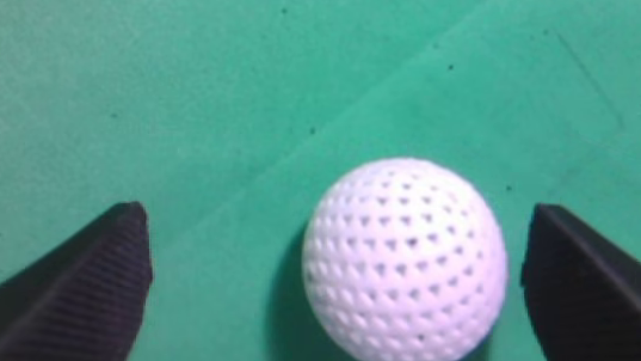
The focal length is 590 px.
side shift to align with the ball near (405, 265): right 10 mm
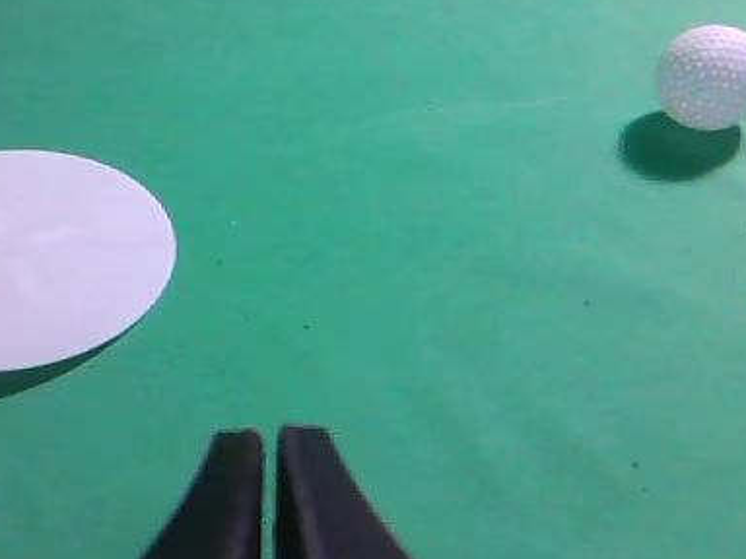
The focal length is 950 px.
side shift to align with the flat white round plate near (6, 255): left 94 mm
